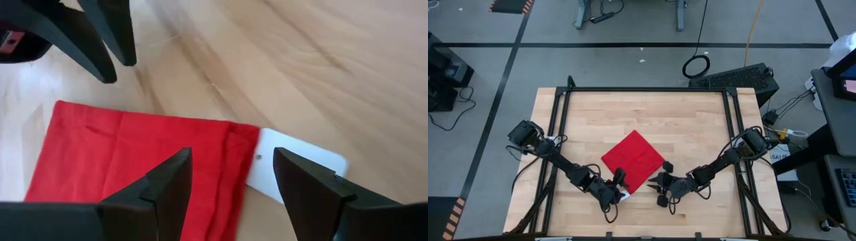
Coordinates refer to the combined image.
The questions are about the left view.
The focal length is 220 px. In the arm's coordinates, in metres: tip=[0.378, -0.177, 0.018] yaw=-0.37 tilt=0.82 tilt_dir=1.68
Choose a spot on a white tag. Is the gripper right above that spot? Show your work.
White tag: at (267, 171)
Where the gripper would land: (249, 166)
Gap right in the picture ≈ 0.010 m
Gap up in the picture ≈ -0.004 m
Picture right, in the arm's axes = (cos(yaw), sin(yaw)) = (cos(-0.37), sin(-0.37)) = (0.932, -0.362)
Picture up, in the arm's axes = (-sin(yaw), cos(yaw)) = (0.362, 0.932)
Move = gap right * picture right + gap up * picture up = 0.010 * (0.932, -0.362) + (-0.004) * (0.362, 0.932) = (0.008, -0.007) m
Target = tip + move = (0.378, -0.177) + (0.008, -0.007) = (0.386, -0.184) m
Length of the move = sqrt(0.008^2 + (-0.007)^2) = 0.011 m
Lined up (within 0.02 m)? 0.011 < 0.02, so yes
